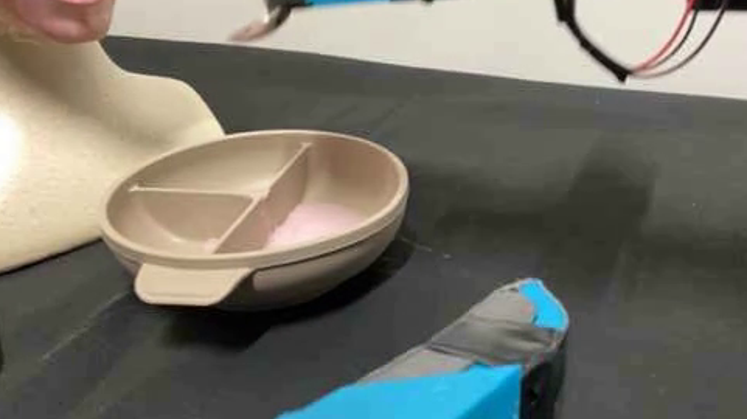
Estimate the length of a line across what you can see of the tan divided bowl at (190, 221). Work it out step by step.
True size ≈ 16.5 cm
Edge pixels: (103, 218), (401, 218)
Size in pixels = 401 - 103 = 298 px
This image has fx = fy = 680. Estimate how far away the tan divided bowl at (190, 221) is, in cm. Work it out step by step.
Depth = focal length · true size / size in pixels = 680 · 16.5 / 298 = 37.7 cm
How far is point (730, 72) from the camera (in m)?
0.62
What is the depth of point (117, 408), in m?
0.31
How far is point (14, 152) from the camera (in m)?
0.41
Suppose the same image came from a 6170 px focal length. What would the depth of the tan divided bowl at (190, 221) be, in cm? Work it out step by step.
Depth = focal length · true size / size in pixels = 6170 · 16.5 / 298 = 341.6 cm
